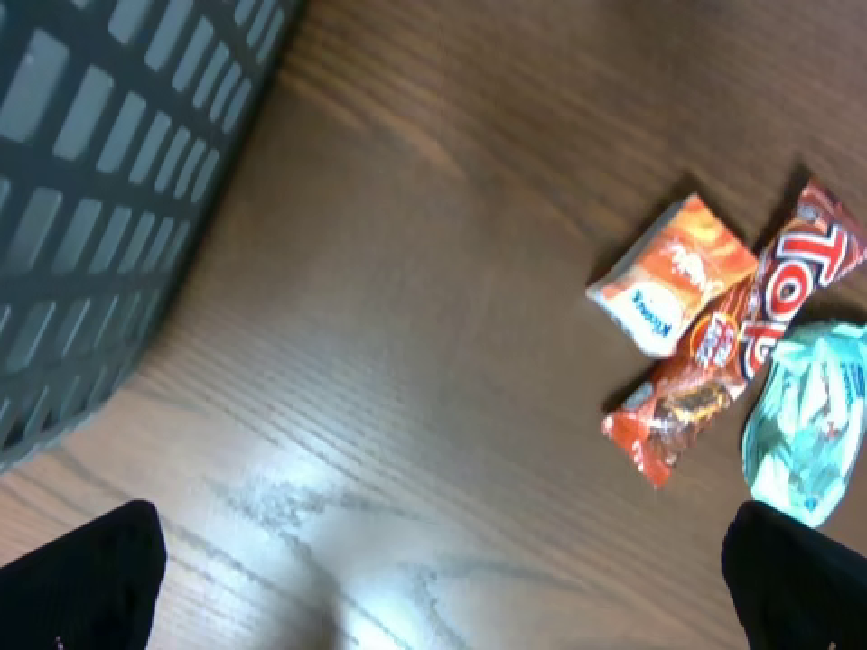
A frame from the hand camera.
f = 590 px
- Getting the packet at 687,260 to the grey basket at 58,109 means moving it which way on screen, right or left?
- Left
- Does the packet measure more than 0.07 metres in width?
- No
- relative to the camera, is the grey basket at 58,109 farther or closer than the packet?
- Closer
- To land on the grey basket at 58,109, should the packet move up or down on screen?
- Up
